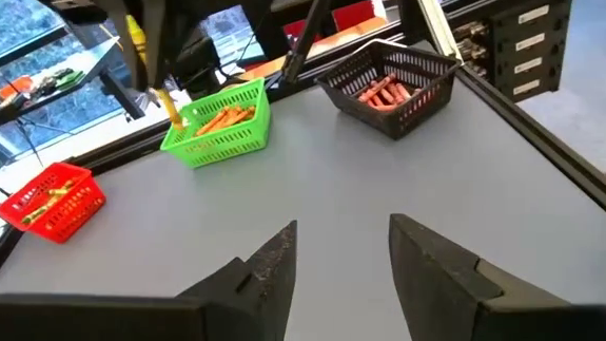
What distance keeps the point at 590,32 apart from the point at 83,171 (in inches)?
84.38

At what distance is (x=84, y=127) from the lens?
3236 millimetres

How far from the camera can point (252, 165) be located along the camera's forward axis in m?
0.469

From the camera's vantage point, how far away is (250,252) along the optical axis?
0.358 meters

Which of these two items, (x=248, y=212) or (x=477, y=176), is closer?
(x=477, y=176)

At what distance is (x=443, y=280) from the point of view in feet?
0.222

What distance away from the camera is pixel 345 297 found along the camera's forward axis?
0.285 metres

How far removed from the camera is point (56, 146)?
3.226 m

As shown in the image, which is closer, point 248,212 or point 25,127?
point 248,212

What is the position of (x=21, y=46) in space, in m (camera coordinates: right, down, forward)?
(-2.304, -1.011, 2.767)

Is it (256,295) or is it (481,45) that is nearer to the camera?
(256,295)

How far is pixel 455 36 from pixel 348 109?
25.3cm

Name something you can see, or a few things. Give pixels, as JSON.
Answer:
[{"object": "green tray", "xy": [219, 126]}, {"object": "yellow crayon", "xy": [167, 103]}]

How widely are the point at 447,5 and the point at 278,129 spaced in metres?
0.342

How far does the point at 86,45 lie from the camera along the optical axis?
2839 mm

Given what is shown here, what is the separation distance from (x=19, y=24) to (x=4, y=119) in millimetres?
1515

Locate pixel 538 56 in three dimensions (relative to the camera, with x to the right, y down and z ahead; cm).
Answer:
(39.4, -19.1, 56.5)

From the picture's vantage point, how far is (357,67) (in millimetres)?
482
